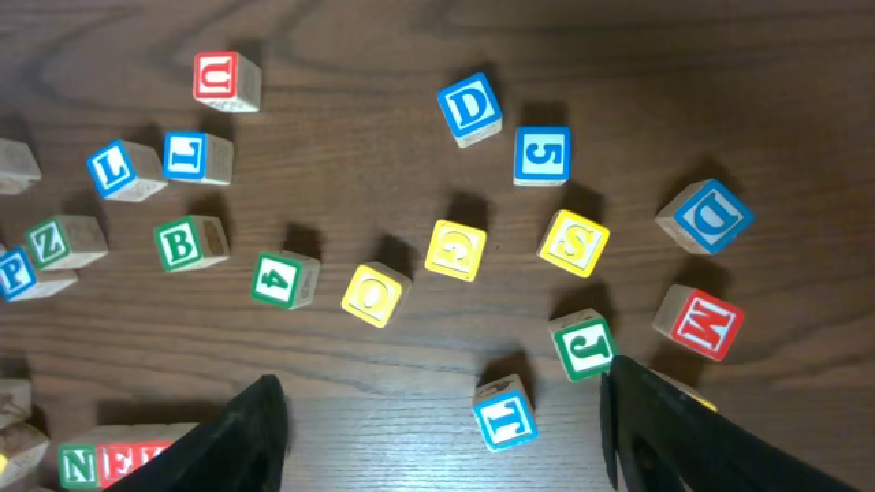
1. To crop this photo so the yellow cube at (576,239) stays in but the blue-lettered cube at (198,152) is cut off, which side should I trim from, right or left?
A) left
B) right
A
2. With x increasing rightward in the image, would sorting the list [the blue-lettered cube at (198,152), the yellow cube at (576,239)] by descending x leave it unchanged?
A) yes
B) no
B
